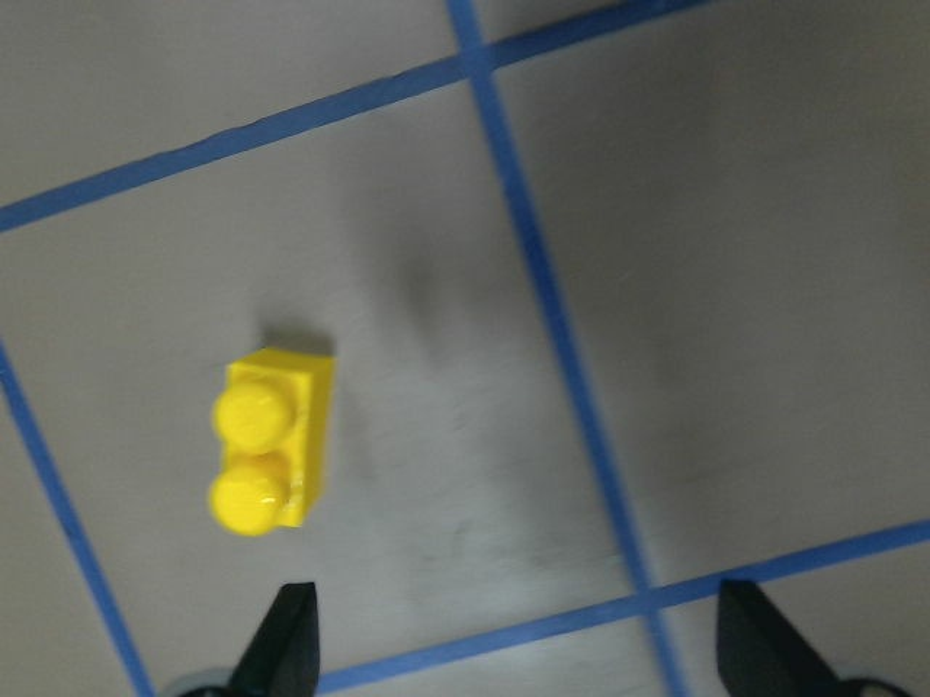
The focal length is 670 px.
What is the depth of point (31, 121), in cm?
27.3
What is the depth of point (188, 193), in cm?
27.5
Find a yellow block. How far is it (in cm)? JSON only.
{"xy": [272, 405], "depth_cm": 23.8}
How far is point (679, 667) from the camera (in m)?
0.30
